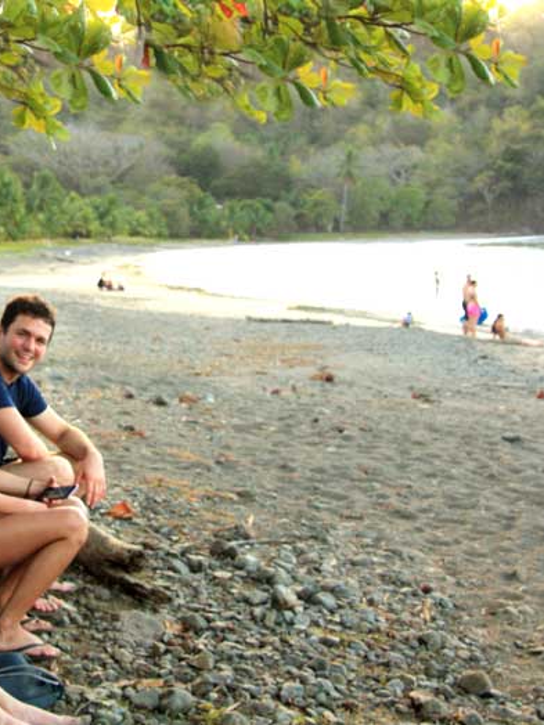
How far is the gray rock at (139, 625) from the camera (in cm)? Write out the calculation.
Opposite edges: (119, 627), (165, 627)
Actual size ≈ 17.7 cm
Size in the image = 165 − 119 = 46 px
Focal length ≈ 1100 px
Distance = focal length × actual size ÷ size in the image = 1100 × 17.7 ÷ 46 = 423.3 cm
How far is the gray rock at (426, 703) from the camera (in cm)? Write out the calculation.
Opposite edges: (407, 695), (446, 716)
Actual size ≈ 15.2 cm
Size in the image = √((446 − 407)² + (716 − 695)²) = 44 px
Distance = focal length × actual size ÷ size in the image = 1100 × 15.2 ÷ 44 = 380.0 cm
